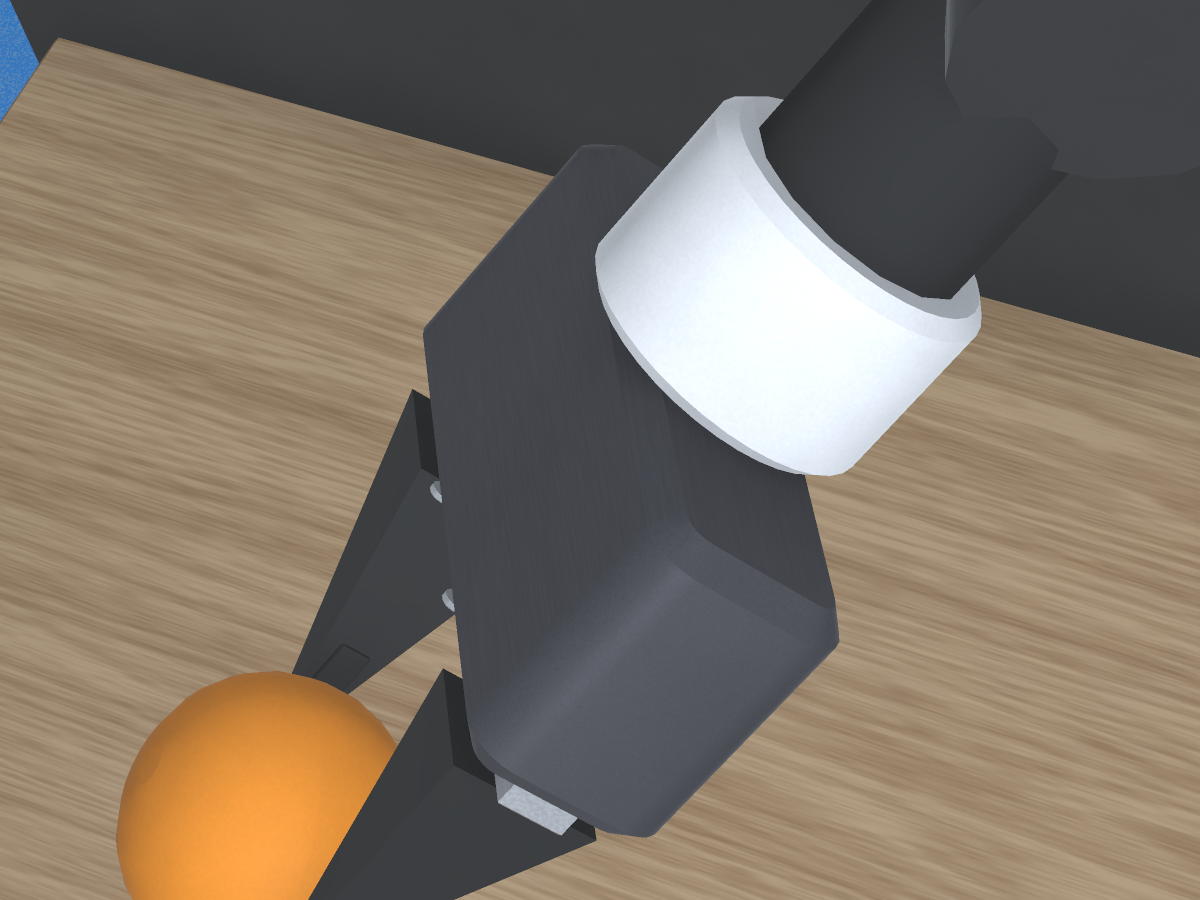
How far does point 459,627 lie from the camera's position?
705mm

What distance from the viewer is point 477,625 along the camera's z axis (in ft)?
2.294

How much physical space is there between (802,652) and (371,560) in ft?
0.434

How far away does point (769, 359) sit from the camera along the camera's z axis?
0.685 meters

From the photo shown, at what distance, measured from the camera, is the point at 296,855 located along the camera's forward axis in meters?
0.745

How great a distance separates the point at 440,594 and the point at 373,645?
0.060 feet

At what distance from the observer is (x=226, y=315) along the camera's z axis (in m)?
1.012

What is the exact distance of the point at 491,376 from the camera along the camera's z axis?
0.746m

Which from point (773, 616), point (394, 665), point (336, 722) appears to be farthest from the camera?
point (394, 665)

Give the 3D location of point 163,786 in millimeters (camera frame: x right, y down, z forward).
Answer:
(-84, 64, 754)

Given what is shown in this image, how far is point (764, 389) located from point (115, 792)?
0.990ft

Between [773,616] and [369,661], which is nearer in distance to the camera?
[773,616]

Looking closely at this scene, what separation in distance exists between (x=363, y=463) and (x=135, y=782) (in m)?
0.225

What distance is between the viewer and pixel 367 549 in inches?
30.76

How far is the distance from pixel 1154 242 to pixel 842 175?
0.255 metres

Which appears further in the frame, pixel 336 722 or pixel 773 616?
pixel 336 722

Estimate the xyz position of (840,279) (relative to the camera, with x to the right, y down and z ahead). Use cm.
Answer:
(4.1, -2.9, 67.8)

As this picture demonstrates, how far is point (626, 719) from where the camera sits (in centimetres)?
67.7

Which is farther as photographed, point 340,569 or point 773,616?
point 340,569

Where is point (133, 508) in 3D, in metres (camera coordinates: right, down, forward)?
(-0.116, 0.015, 0.983)

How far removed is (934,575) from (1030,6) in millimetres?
302

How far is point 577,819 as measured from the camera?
27.87 inches

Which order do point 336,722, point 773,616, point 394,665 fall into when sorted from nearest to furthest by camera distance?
point 773,616
point 336,722
point 394,665
